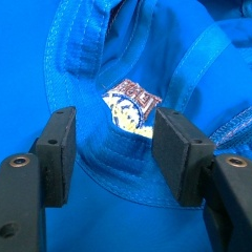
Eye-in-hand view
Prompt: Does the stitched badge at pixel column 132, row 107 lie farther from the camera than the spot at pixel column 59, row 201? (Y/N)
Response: Y

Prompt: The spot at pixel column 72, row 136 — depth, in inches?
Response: around 3.7 in

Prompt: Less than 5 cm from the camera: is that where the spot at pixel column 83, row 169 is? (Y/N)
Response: N

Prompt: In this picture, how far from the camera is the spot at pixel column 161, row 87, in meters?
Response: around 0.125 m

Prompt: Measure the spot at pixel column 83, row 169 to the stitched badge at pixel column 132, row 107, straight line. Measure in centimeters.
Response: around 4.5 cm

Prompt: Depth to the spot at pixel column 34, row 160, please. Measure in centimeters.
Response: around 7.0 cm

